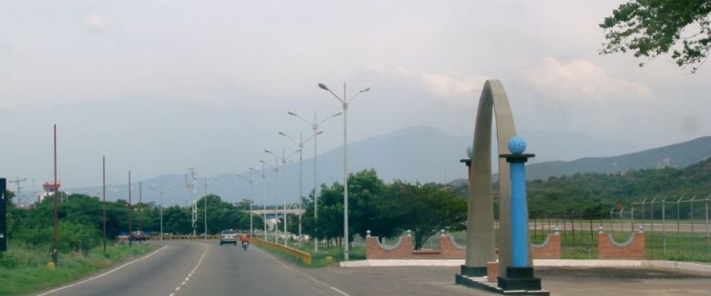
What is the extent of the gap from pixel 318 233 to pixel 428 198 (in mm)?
13851

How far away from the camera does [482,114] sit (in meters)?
31.5

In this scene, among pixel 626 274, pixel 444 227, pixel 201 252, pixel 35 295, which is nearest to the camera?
pixel 35 295

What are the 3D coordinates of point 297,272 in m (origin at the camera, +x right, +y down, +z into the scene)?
(-2.76, 5.91, 44.28)

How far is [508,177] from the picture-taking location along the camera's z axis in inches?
1059

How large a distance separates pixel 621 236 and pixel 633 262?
7.75 m

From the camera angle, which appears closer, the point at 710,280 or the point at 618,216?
the point at 710,280

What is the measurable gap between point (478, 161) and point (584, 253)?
2208 centimetres

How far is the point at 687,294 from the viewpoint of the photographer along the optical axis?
25703 millimetres

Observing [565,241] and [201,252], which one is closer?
[565,241]

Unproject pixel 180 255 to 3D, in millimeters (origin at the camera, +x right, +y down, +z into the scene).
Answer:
(-13720, 8377, 72750)

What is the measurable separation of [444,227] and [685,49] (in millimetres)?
39163

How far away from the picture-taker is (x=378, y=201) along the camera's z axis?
60375 mm

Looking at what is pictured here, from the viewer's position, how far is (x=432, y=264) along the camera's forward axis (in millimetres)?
48281

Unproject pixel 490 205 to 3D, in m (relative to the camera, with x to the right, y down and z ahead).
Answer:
(4.69, 2.01, 32.19)

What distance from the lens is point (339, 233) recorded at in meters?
67.2

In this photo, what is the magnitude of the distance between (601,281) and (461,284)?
5.14 metres

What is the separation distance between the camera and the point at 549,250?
47562mm

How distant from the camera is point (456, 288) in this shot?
98.6 feet

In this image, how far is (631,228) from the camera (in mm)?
48250

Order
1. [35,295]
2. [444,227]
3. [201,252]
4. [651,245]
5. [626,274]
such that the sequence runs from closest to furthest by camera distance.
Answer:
[35,295]
[626,274]
[651,245]
[444,227]
[201,252]

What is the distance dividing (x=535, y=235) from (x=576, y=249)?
10537 millimetres

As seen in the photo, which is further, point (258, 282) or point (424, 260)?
point (424, 260)
